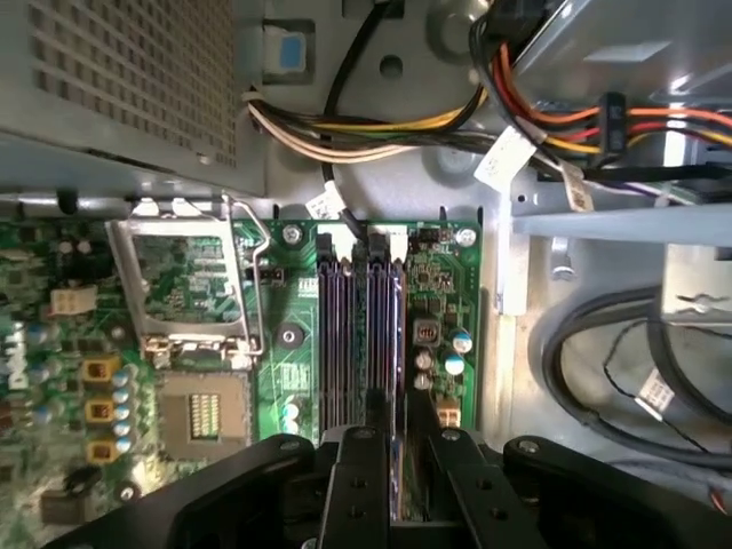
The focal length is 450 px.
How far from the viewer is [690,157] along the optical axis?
182 mm

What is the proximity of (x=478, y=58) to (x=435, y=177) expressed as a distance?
0.218 ft

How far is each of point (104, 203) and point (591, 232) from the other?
0.627 feet

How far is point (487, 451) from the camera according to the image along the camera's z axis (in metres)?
0.113

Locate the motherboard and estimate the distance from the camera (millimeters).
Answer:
(452, 287), 190 millimeters

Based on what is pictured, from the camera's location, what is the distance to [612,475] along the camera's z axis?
9.1 centimetres

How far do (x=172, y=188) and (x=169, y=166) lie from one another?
0.119 ft

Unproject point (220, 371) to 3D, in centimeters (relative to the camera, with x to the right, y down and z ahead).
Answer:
(-6.3, 3.9, 19.4)

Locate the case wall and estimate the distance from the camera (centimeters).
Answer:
[509, 263], 19.3 centimeters

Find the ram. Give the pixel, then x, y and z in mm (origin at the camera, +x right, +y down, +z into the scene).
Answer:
(395,379), at (11, 39, 176)

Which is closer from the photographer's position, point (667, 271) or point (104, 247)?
point (667, 271)

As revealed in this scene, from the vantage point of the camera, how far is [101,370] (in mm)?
190

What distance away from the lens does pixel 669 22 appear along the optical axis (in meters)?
0.106

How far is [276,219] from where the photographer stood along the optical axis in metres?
0.196

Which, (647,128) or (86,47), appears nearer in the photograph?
(86,47)

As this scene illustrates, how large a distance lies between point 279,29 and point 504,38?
10.1 centimetres

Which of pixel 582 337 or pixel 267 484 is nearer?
pixel 267 484

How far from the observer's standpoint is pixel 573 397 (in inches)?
8.06

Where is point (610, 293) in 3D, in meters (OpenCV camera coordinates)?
(0.107, 0.006, 0.197)

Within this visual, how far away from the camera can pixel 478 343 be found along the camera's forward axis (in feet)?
0.644
